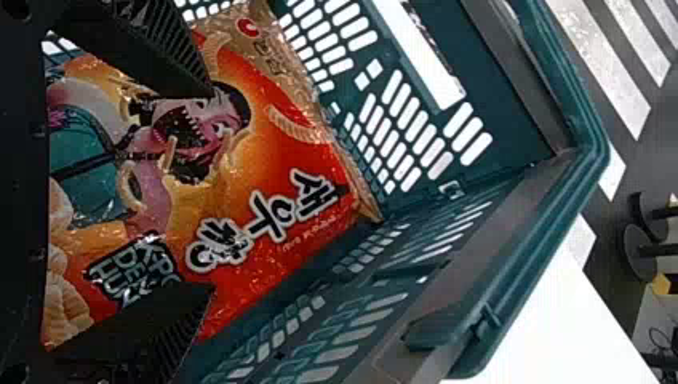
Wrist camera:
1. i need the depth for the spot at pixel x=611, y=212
1.96m.
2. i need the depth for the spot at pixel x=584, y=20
2.50m.
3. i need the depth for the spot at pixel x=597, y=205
1.91m.
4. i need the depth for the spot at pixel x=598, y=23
2.61m.
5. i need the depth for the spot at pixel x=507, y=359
0.31m.
